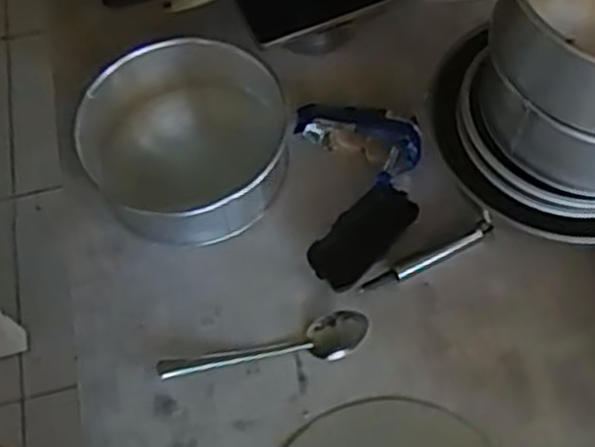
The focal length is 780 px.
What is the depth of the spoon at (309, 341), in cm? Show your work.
Edge pixels: (163, 381), (369, 325)
True size across the line of sight ≈ 18.0 cm
Size in pixels = √((369 − 163)² + (381 − 325)²) = 213 px
Distance from the camera = focal length × true size ÷ size in pixels = 780 × 18.0 ÷ 213 = 65.9 cm
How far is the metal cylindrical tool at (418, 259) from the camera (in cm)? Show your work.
Edge pixels: (362, 292), (492, 225)
True size across the line of sight ≈ 13.2 cm
Size in pixels = √((492 − 362)² + (292 − 225)²) = 146 px
Distance from the camera = focal length × true size ÷ size in pixels = 780 × 13.2 ÷ 146 = 70.5 cm
